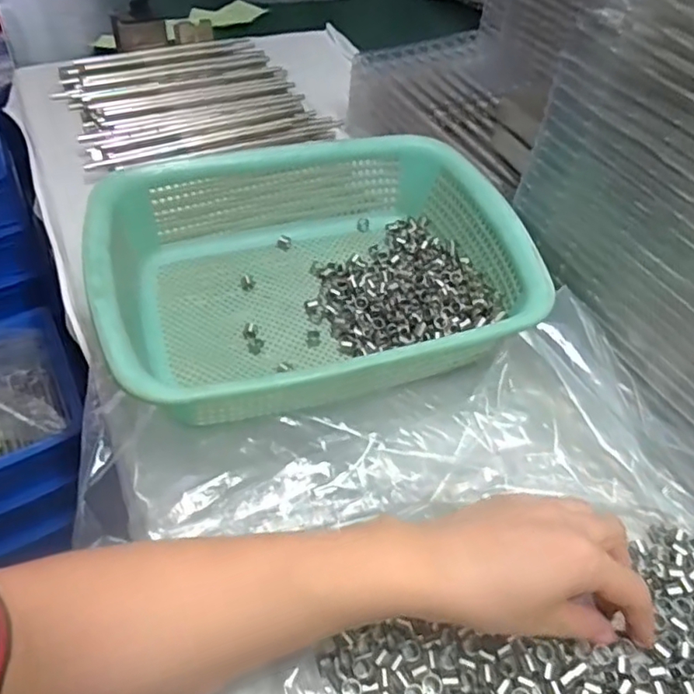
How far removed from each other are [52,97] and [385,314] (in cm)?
52.8

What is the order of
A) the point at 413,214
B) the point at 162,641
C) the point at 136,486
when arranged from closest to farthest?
the point at 162,641
the point at 136,486
the point at 413,214

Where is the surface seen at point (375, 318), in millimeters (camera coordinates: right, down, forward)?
(22, -22, 475)

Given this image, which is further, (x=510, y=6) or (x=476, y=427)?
(x=510, y=6)

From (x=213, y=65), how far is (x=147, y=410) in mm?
492

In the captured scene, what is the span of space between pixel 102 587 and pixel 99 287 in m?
0.179

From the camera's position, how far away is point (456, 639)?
328 millimetres

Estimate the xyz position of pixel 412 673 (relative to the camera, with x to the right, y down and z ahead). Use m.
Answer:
(0.033, 0.164, 0.316)

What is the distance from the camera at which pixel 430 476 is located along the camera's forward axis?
381mm

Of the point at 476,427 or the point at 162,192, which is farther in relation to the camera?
the point at 162,192

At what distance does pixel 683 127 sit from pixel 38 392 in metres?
0.968

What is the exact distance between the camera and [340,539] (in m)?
0.306

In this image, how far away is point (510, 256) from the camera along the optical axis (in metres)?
0.457

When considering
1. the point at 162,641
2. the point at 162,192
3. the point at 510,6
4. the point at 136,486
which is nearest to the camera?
the point at 162,641

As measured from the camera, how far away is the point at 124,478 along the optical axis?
0.382 m

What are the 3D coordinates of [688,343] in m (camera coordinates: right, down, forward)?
(0.207, -0.002, 0.377)

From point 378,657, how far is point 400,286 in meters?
0.267

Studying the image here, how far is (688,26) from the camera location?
31.4cm

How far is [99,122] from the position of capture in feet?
2.145

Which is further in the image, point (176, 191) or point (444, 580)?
point (176, 191)

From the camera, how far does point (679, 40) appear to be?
0.320 meters

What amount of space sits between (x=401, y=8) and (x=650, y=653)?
96.8 cm

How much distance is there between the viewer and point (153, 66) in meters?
0.728
